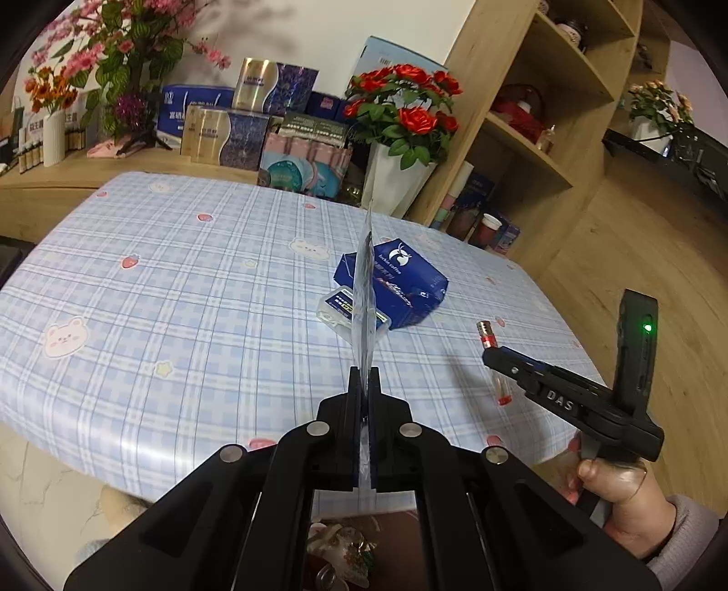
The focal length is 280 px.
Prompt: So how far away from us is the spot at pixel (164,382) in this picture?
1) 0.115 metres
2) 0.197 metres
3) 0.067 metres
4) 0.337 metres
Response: 2

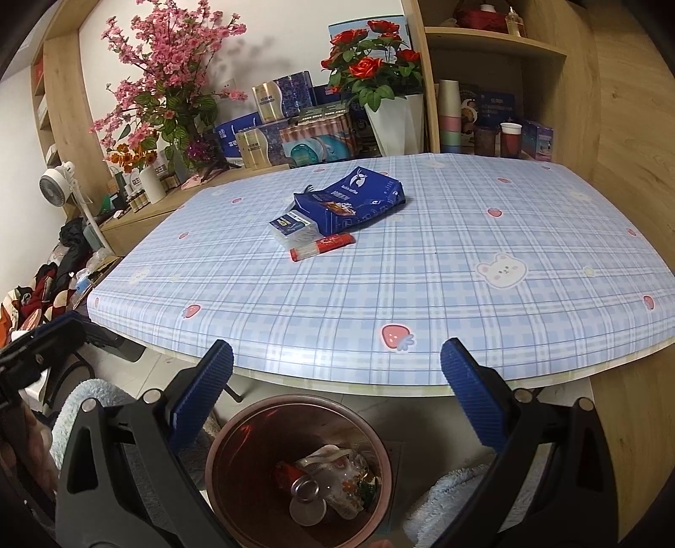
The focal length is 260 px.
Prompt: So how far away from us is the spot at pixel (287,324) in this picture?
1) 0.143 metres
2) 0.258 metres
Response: 2

